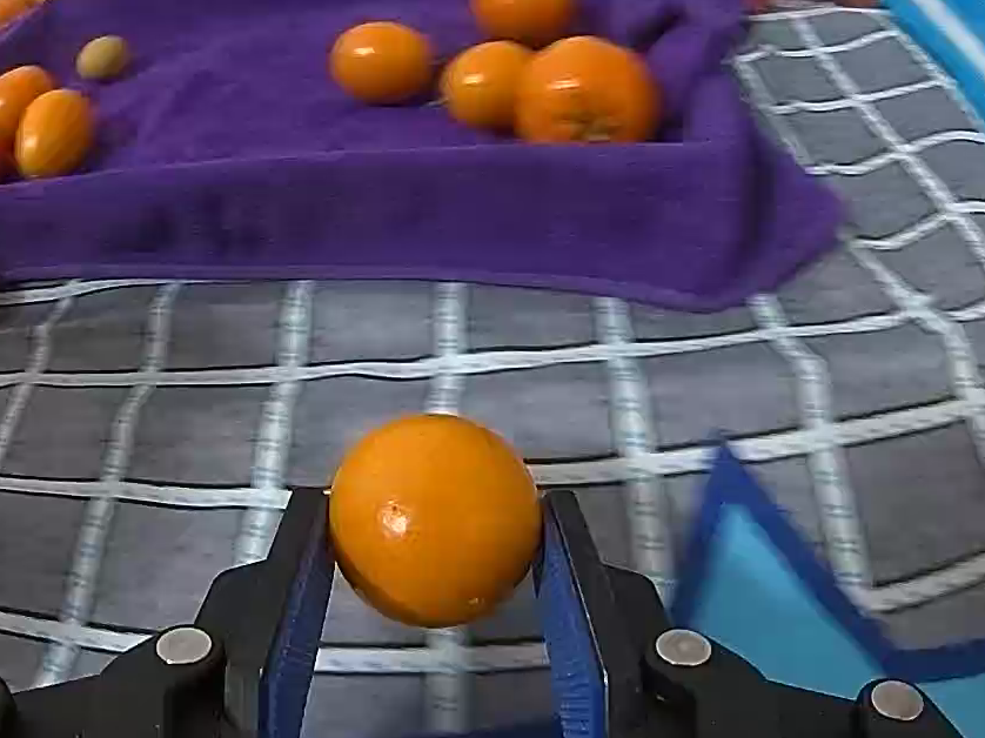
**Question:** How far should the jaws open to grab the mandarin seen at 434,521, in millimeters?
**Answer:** About 32 mm.

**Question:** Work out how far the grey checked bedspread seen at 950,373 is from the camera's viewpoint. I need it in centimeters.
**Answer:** Roughly 14.3 cm from the viewpoint.

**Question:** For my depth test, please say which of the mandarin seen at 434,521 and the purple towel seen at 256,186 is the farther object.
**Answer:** Looks like the purple towel.

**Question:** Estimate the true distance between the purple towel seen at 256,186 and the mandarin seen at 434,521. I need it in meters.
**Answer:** Roughly 0.123 m.

